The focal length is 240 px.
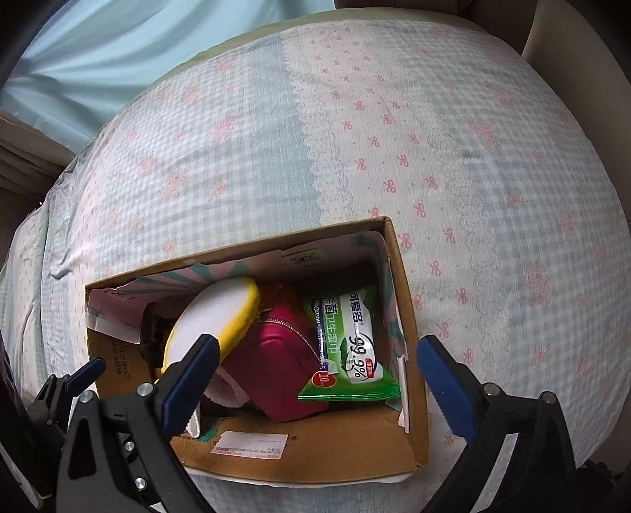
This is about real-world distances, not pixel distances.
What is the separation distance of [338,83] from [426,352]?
0.34 metres

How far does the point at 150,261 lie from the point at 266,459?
289 mm

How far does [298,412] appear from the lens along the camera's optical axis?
184 millimetres

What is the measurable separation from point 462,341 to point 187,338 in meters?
0.25

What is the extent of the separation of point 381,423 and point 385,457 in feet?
0.13

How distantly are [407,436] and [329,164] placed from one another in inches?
10.71

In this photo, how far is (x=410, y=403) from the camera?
4.90 inches

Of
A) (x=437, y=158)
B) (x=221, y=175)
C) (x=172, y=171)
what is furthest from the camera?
(x=172, y=171)

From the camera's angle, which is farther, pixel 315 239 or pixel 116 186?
pixel 116 186

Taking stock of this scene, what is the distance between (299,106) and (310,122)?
1.58 inches

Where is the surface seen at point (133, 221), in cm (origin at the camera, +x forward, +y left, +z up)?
(30.4, 29.7, 8.0)

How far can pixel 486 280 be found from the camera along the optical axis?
20.3 centimetres

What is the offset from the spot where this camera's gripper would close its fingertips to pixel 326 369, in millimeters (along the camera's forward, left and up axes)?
(28, -6, -31)

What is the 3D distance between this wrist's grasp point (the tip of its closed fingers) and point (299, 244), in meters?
0.06

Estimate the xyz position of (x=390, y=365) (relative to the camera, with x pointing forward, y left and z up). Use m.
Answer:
(0.195, -0.065, -0.083)

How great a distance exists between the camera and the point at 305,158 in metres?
0.26

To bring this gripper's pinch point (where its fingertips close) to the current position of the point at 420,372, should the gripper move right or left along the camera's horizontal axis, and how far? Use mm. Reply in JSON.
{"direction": "right", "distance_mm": 58}

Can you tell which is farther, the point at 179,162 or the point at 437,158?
the point at 179,162

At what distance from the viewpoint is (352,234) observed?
14.6 centimetres

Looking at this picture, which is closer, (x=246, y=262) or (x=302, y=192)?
(x=246, y=262)

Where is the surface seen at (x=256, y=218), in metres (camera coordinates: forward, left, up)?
(0.260, 0.066, 0.058)

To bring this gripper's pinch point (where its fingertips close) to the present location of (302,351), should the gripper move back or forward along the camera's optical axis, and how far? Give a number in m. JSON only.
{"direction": "forward", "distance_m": 0.029}

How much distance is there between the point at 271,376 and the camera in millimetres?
159

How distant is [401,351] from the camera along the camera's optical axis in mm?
143

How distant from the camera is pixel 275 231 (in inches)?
10.00

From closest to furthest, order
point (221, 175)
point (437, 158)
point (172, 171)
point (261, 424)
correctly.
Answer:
point (261, 424)
point (437, 158)
point (221, 175)
point (172, 171)

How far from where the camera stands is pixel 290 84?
0.928 feet
